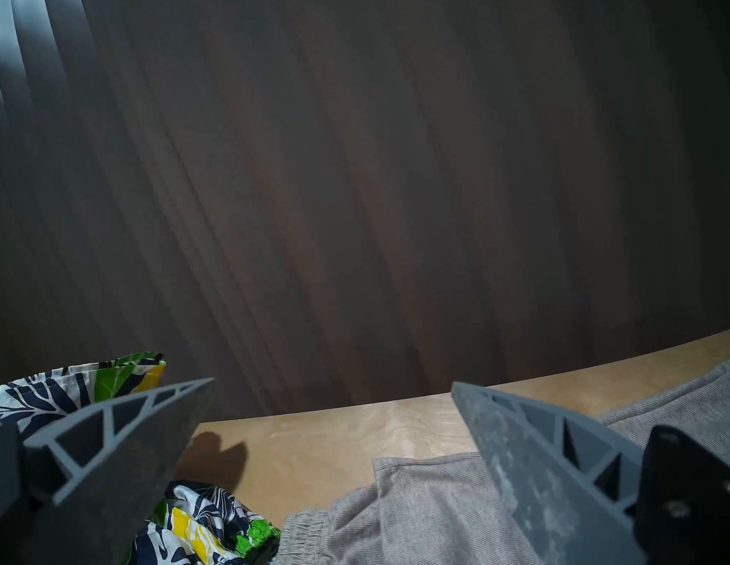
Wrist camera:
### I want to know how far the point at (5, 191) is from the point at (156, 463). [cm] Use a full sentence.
The distance from the point at (5, 191) to the point at (156, 463) is 196.1 cm.

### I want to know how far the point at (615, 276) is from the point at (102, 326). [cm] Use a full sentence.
The distance from the point at (615, 276) to the point at (102, 326) is 178.9 cm.

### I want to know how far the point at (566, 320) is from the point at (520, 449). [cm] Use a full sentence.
The distance from the point at (566, 320) to the point at (520, 449) is 93.1 cm.

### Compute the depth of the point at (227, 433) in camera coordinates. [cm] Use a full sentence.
The point at (227, 433) has a depth from the camera of 51.2 cm.

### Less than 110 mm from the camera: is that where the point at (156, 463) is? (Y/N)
Y

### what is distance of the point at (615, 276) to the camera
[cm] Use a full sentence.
Seen from the camera, the point at (615, 276) lies at a depth of 80.7 cm.

